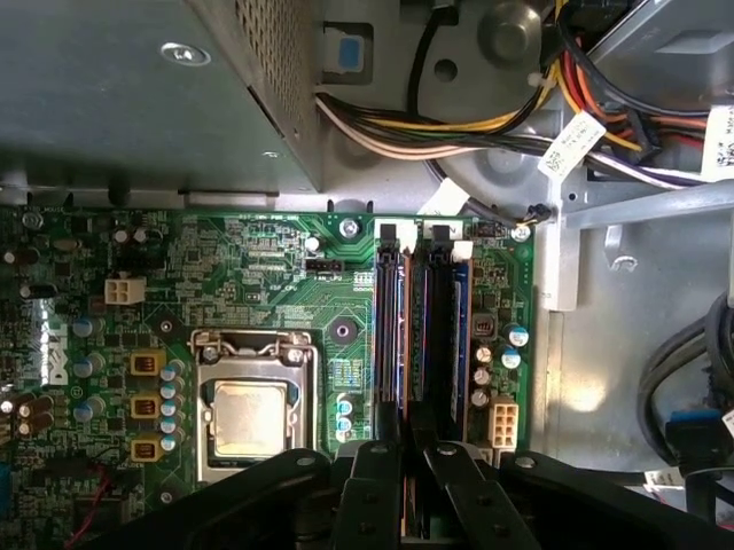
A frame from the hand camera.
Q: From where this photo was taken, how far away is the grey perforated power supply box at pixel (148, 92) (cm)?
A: around 7.6 cm
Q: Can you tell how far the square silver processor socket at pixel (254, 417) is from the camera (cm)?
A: around 18.9 cm
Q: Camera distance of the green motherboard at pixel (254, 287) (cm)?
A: around 19.1 cm
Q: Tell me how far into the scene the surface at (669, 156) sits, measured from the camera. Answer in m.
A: around 0.190 m
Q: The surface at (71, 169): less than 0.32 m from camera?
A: yep
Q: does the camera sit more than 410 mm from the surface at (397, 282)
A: nope
